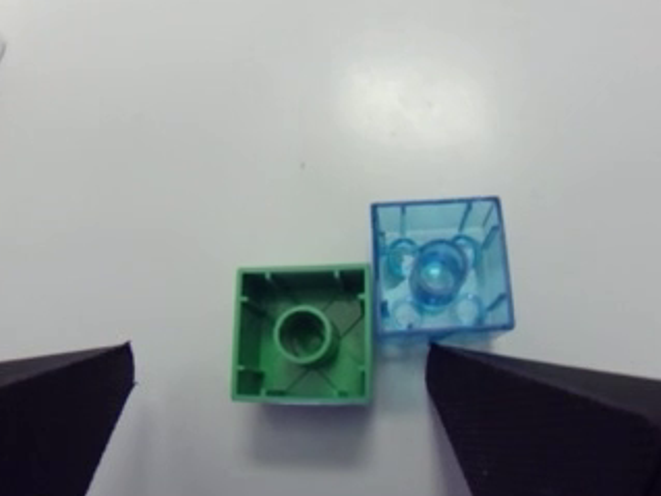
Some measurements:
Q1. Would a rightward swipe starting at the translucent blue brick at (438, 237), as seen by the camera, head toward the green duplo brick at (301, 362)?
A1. no

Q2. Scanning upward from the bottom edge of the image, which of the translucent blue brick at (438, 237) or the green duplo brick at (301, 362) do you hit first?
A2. the green duplo brick

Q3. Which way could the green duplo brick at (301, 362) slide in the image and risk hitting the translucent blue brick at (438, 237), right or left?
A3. right

